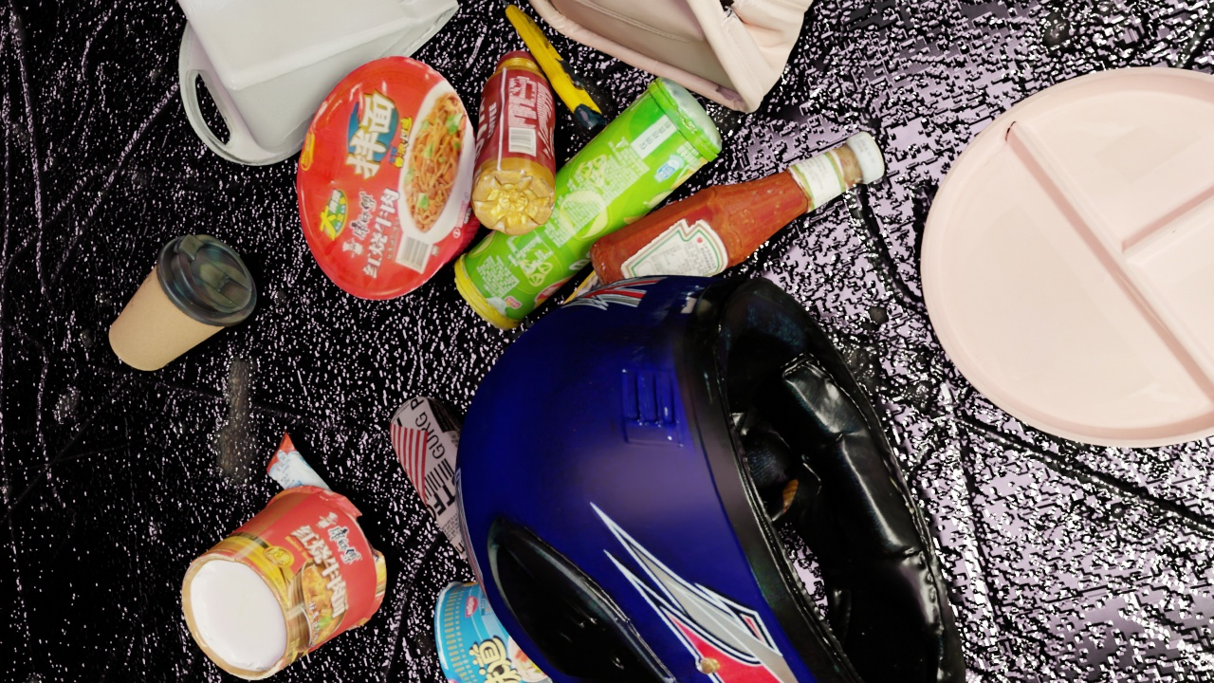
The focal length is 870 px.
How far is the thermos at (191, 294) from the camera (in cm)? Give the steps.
Edge pixels: (108, 341), (243, 262)
Actual size across the view ≈ 14.5 cm
Apparent size = √((243 − 108)² + (341 − 262)²) = 156 px
Depth = focal length × actual size ÷ apparent size = 870 × 14.5 ÷ 156 = 80.9 cm
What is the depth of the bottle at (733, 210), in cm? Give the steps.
Edge pixels: (581, 288), (883, 156)
Actual size across the view ≈ 22.8 cm
Apparent size = √((883 − 581)² + (288 − 156)²) = 330 px
Depth = focal length × actual size ÷ apparent size = 870 × 22.8 ÷ 330 = 60.1 cm
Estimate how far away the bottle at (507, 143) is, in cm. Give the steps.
Edge pixels: (513, 52), (512, 236)
Actual size across the view ≈ 13.5 cm
Apparent size = √((513 − 512)² + (236 − 52)²) = 184 px
Depth = focal length × actual size ÷ apparent size = 870 × 13.5 ÷ 184 = 63.8 cm
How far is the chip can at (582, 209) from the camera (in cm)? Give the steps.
Edge pixels: (474, 311), (701, 105)
Actual size across the view ≈ 23.0 cm
Apparent size = √((701 − 474)² + (311 − 105)²) = 307 px
Depth = focal length × actual size ÷ apparent size = 870 × 23.0 ÷ 307 = 65.2 cm
